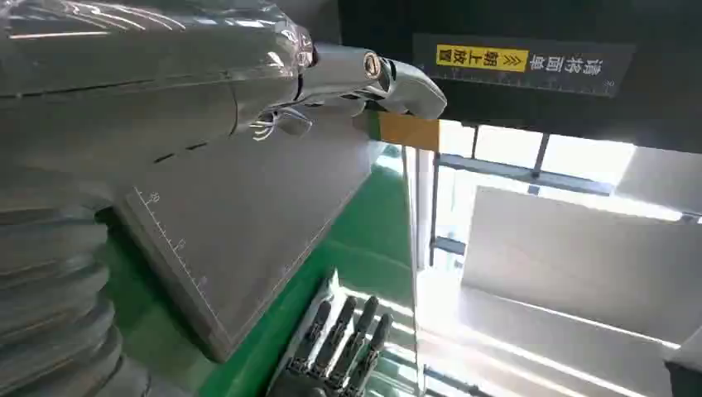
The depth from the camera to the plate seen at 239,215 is 0.349 m.
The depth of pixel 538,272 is 2.745 m.
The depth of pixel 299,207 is 0.452 m.
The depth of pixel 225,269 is 0.345 m.
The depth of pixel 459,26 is 0.372 m.
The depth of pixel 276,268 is 0.429 m.
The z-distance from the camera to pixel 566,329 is 2.776 m.
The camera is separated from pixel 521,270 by 2.797 m.
